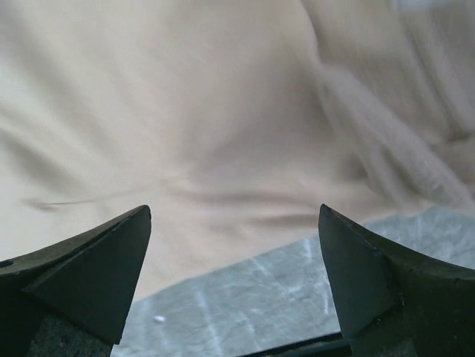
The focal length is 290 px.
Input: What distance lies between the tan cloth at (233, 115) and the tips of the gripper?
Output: ~5.5 cm
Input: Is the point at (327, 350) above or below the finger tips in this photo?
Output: below
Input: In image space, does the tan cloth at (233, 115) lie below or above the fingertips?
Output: above
